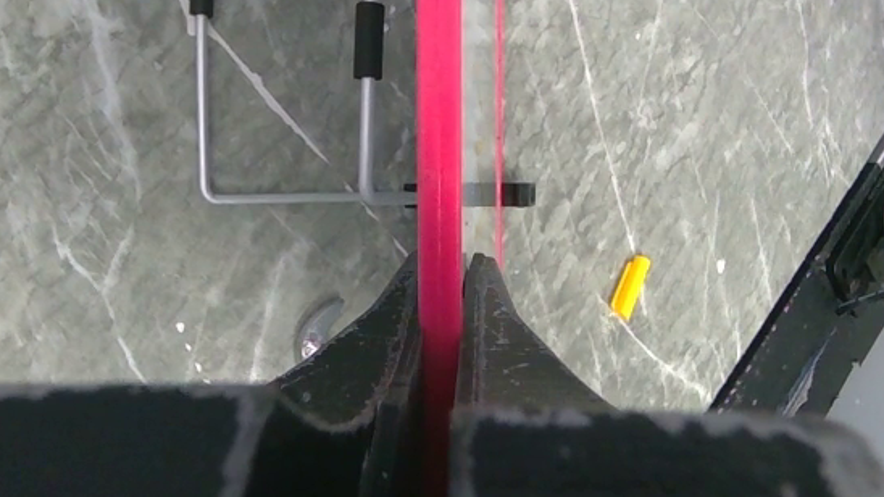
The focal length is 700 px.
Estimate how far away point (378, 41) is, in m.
0.353
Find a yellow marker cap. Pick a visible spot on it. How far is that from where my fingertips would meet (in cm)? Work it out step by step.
Where the fingertips would meet: pixel (455, 270), depth: about 14.9 cm
Yellow marker cap: pixel (634, 271), depth: about 45.6 cm
Forward = object depth - fingertip depth = 45.6 - 14.9 = 30.7 cm
Right of the fingertips: about 10.5 cm
Down from the fingertips: about 3.7 cm
Straight-line distance = sqrt(forward^2 + right^2 + down^2) = sqrt(30.7^2 + 10.5^2 + 3.7^2) = 32.7 cm
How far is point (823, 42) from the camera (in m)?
0.568
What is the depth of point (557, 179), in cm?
42.4
